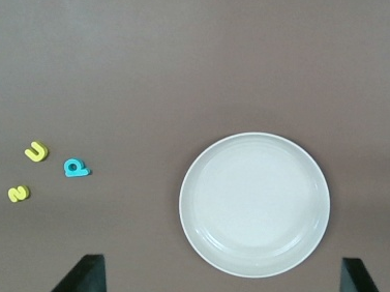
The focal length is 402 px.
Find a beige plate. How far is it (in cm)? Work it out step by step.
Pixel: (254, 204)
Edges: (178, 205), (330, 205)
Span in the image = 330 − 178 = 152 px
Physical span ≈ 20.0 cm
Distance = focal length × physical span ÷ span in the image = 402 × 20.0 ÷ 152 = 52.9 cm
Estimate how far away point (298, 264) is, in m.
0.532
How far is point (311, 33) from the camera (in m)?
0.520
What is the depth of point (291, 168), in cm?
53.4
